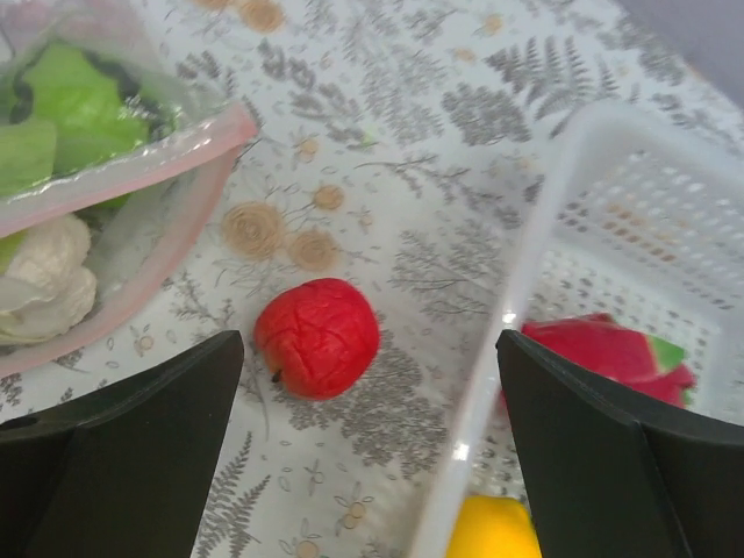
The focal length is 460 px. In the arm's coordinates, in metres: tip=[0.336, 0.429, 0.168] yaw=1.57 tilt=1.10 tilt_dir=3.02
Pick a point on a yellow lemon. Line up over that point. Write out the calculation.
Yellow lemon: pixel (494, 526)
Going straight down, the gripper lands at: (331, 358)
Gap right in the image ≈ 0.093 m
Gap up in the image ≈ -0.090 m
Image right, in the arm's axes = (cos(yaw), sin(yaw)) = (cos(1.57), sin(1.57)) = (0.001, 1.000)
Image up, in the arm's axes = (-sin(yaw), cos(yaw)) = (-1.000, 0.001)
Move = gap right · image right + gap up · image up = 0.093 · (0.001, 1.000) + (-0.090) · (-1.000, 0.001) = (0.090, 0.093) m
Target = tip + move = (0.336, 0.429) + (0.090, 0.093) = (0.426, 0.522) m
Distance to move = √(0.090² + 0.093²) = 0.129 m
Lined up to begin with (within 0.02 m)? 0.129 ≥ 0.02, so no
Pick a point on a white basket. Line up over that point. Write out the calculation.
White basket: pixel (634, 229)
Going straight down, the gripper lands at: (331, 358)
Gap right in the image ≈ 0.211 m
Gap up in the image ≈ 0.091 m
Image right, in the arm's axes = (cos(yaw), sin(yaw)) = (cos(1.57), sin(1.57)) = (0.001, 1.000)
Image up, in the arm's axes = (-sin(yaw), cos(yaw)) = (-1.000, 0.001)
Move = gap right · image right + gap up · image up = 0.211 · (0.001, 1.000) + 0.091 · (-1.000, 0.001) = (-0.091, 0.211) m
Target = tip + move = (0.336, 0.429) + (-0.091, 0.211) = (0.245, 0.640) m
Distance to move = √((-0.091)² + 0.211²) = 0.230 m
Lined up to begin with (within 0.02 m)? 0.230 ≥ 0.02, so no
